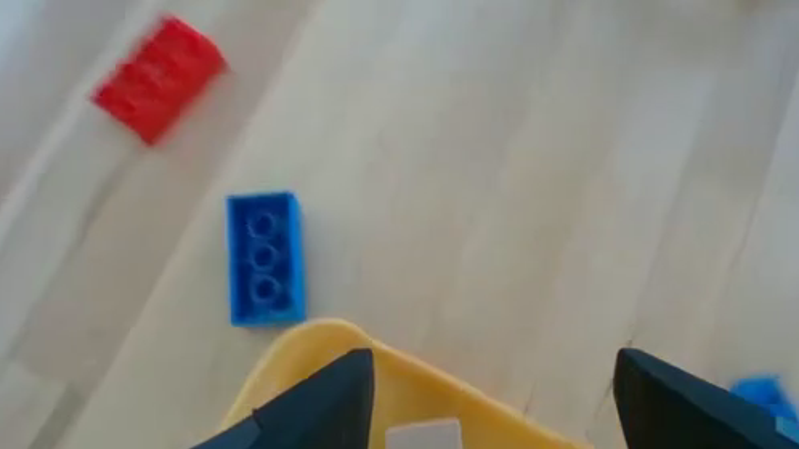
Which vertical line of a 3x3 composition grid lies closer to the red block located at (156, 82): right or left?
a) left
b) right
a) left
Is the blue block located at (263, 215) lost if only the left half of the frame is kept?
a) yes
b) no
b) no
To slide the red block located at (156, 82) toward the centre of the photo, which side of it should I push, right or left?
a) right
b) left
b) left
